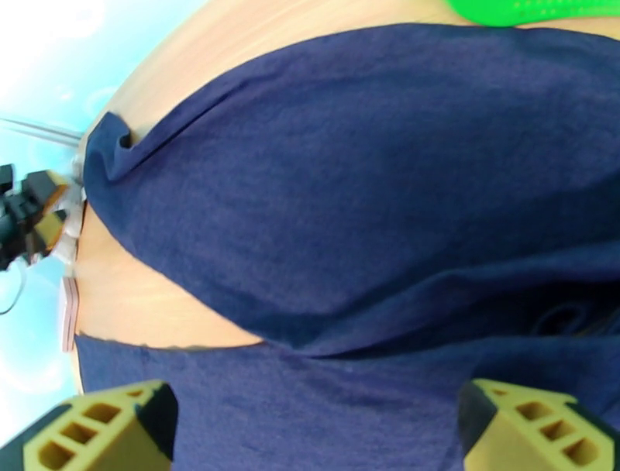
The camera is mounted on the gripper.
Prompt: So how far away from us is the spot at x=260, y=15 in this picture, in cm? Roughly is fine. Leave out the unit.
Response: 25

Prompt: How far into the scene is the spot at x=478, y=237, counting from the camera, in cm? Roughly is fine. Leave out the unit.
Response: 14

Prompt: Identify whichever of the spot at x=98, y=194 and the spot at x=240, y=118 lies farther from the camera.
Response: spot at x=98, y=194

